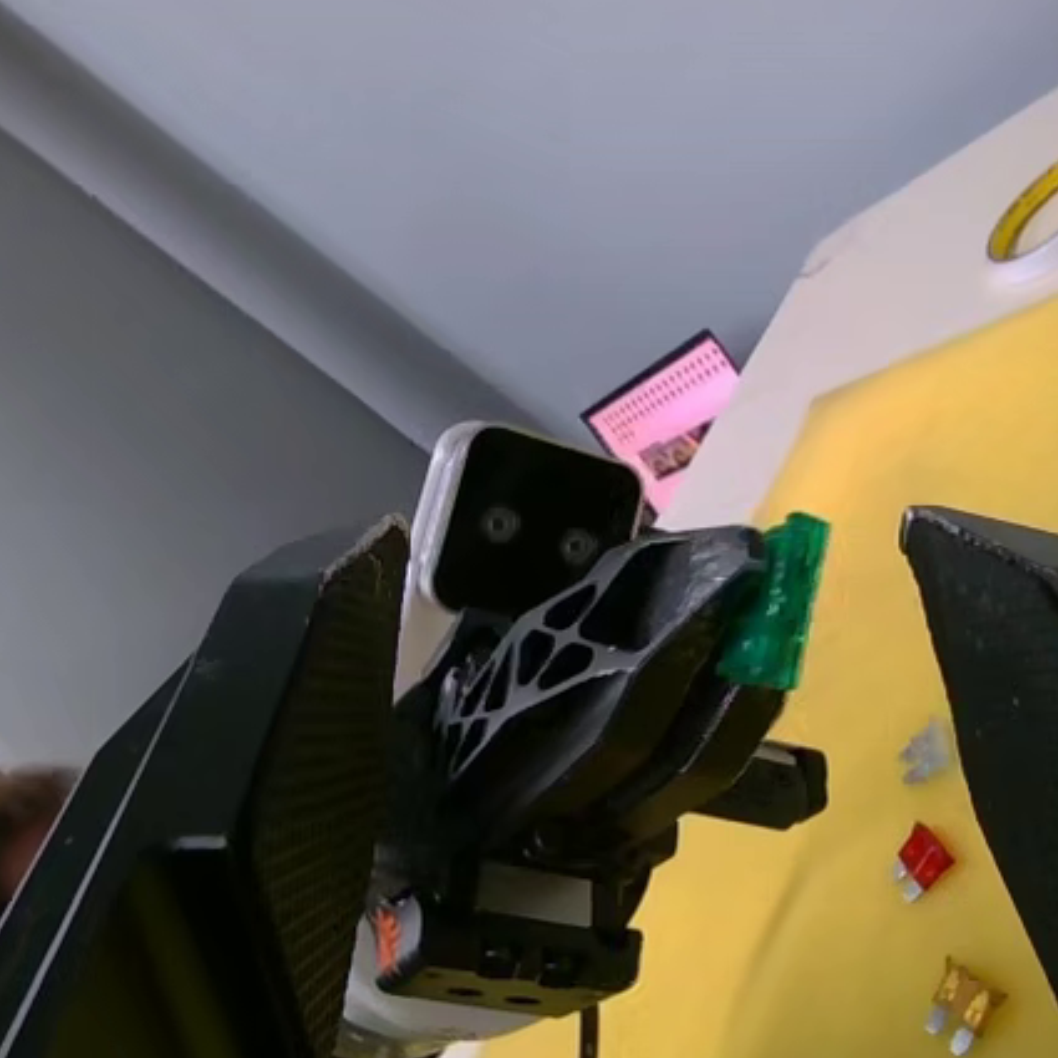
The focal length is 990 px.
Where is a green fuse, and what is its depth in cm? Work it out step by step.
Position in the image: (772, 606)
Edges: (755, 685), (793, 513)
Size in the image = √((793 − 755)² + (685 − 513)²) = 176 px
Physical size ≈ 1.9 cm
Depth = focal length × physical size ÷ size in the image = 990 × 1.9 ÷ 176 = 10.7 cm
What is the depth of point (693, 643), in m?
0.110
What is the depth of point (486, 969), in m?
0.148
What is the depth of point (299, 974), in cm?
6.9
